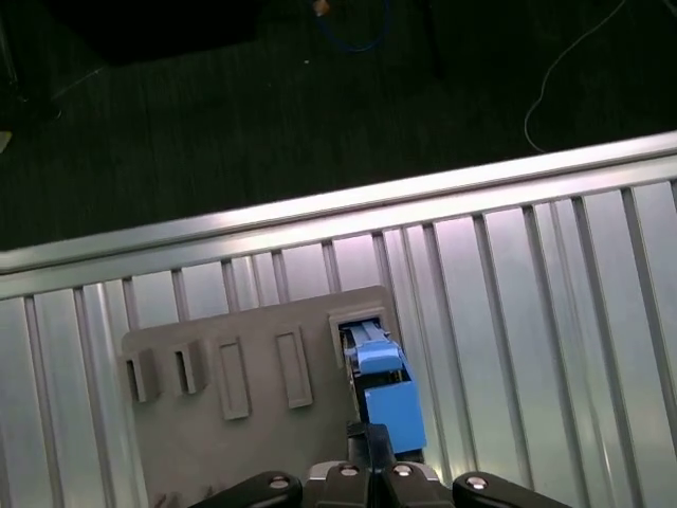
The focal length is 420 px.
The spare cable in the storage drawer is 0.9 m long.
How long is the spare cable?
The spare cable is 0.9 m long.

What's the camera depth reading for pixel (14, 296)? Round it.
13 in.

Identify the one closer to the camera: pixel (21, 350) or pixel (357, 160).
Pixel (21, 350).

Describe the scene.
A grey board with raised rectangular features and slots sits on a ridged metal surface. A bright blue part is at the board's right side, next to a dark gripper at the bottom of the view. Beyond the metal edge is a dark area with a few thin cables.

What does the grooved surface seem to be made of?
It seems to be made of metal, probably aluminium.

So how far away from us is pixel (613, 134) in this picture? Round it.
43 in.

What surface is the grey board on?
A ridged, silvery metal surface

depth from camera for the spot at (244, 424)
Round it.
12 in.

